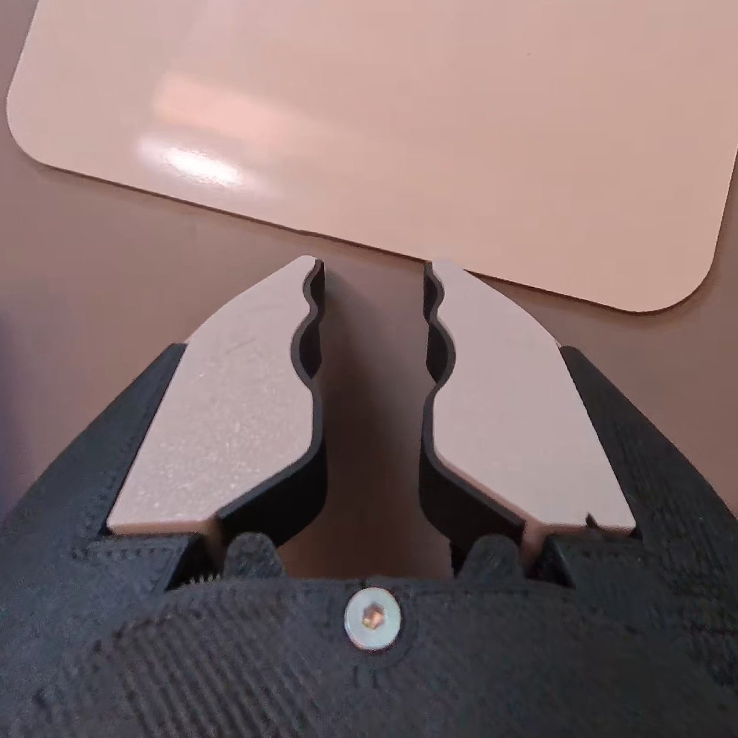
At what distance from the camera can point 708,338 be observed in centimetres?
14.0

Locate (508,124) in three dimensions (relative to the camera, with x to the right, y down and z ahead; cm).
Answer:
(4.4, -7.8, 13.8)

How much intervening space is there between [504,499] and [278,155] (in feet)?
0.409

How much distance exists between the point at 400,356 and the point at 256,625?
101 millimetres

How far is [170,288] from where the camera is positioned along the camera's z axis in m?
0.151

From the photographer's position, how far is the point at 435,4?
136mm

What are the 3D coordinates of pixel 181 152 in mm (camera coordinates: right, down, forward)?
(-62, -72, 146)

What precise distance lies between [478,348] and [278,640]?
0.195ft

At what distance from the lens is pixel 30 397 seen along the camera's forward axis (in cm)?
15.7

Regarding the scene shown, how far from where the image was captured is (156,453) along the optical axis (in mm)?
75

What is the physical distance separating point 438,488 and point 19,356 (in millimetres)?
150

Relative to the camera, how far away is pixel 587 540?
66 mm

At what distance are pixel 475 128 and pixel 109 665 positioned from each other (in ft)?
0.488

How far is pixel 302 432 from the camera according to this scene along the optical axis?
0.256 ft

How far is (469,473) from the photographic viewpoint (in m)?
0.073

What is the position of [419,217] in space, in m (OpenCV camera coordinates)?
(0.016, -0.049, 0.143)

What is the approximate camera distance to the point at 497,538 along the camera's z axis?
65mm
